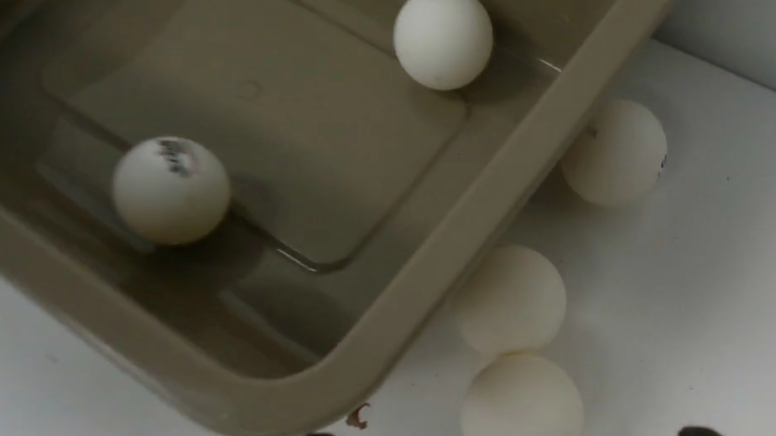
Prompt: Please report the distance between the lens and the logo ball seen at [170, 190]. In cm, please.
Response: 27.5

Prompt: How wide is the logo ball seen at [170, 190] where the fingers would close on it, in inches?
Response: 1.6

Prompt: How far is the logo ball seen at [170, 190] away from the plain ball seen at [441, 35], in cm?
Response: 12.0

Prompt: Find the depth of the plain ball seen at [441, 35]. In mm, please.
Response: 304

